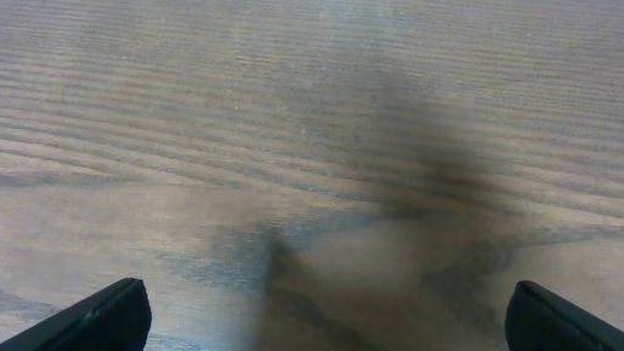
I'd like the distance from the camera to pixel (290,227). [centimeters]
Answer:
18.5 centimeters
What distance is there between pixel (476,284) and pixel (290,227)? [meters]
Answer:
0.086 meters
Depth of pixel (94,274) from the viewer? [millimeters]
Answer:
182 millimeters
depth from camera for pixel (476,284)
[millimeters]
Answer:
170 millimeters
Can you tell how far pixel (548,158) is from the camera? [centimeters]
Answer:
19.1 centimeters
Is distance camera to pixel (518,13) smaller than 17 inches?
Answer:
Yes
